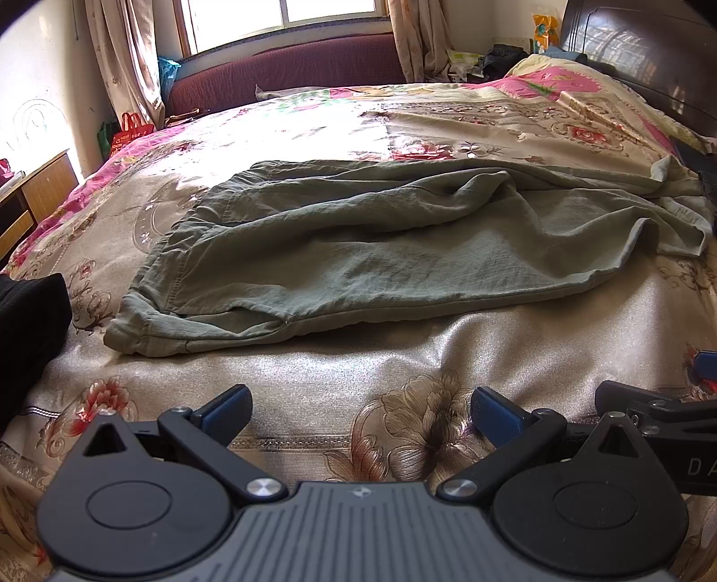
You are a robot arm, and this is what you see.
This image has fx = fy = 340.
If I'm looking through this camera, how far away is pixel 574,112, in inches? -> 25.0 in.
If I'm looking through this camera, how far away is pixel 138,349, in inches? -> 7.9 in.
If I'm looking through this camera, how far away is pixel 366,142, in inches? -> 19.6 in.
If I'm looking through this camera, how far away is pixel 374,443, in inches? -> 5.3 in.
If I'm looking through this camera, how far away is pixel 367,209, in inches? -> 10.3 in.
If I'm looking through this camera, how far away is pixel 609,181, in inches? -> 13.1 in.
